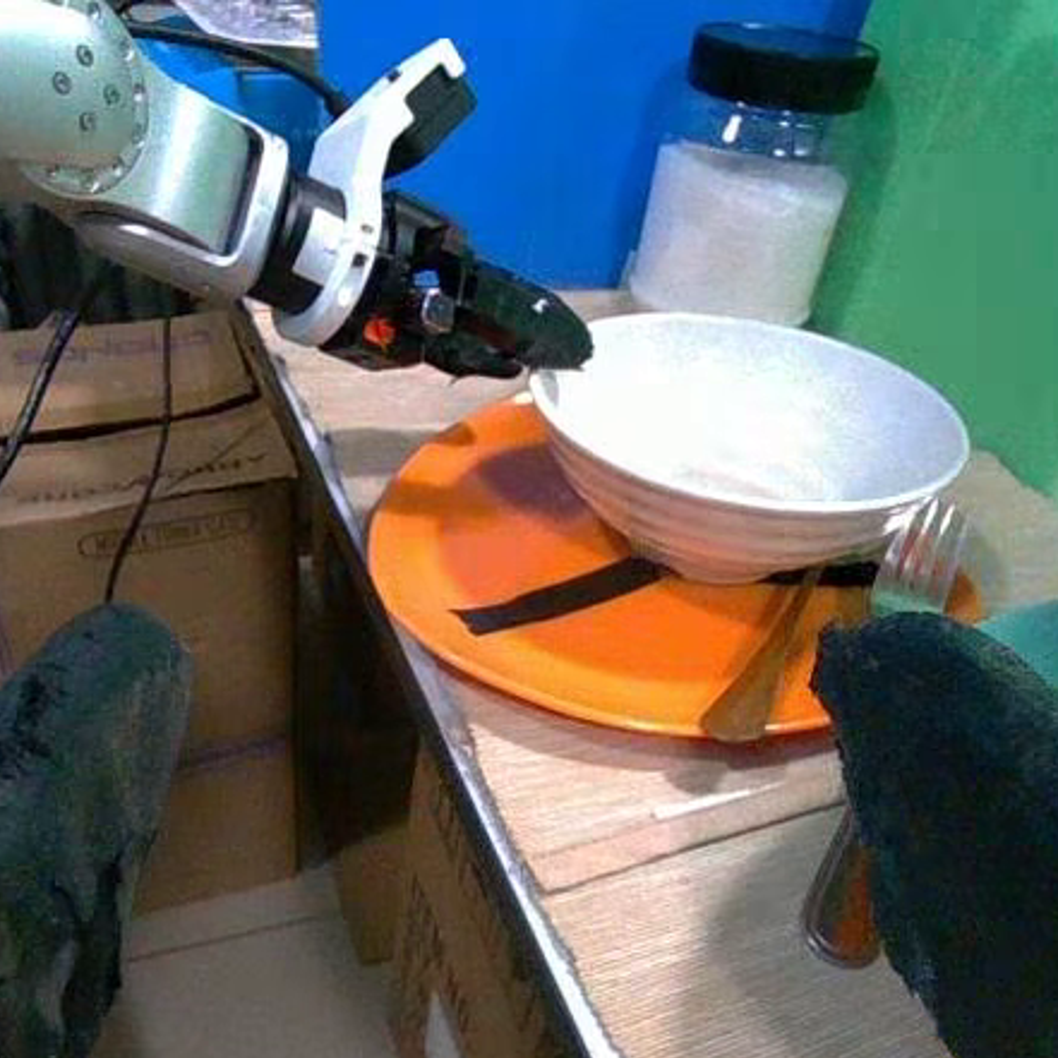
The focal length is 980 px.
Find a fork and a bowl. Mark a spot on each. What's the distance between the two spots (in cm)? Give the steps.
Fork: pixel (915, 576), depth ≈ 34.0 cm
Bowl: pixel (752, 449), depth ≈ 41.5 cm
Difference across the image ≈ 6.3 cm
Depth difference = 41.5 − 34.0 = 7.5 cm
Straight-line distance = √(difference across the image² + depth difference²) = √(6.3² + 7.5²) = 9.8 cm
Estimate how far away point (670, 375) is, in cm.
41.9
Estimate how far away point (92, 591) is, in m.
0.716
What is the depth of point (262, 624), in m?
0.783
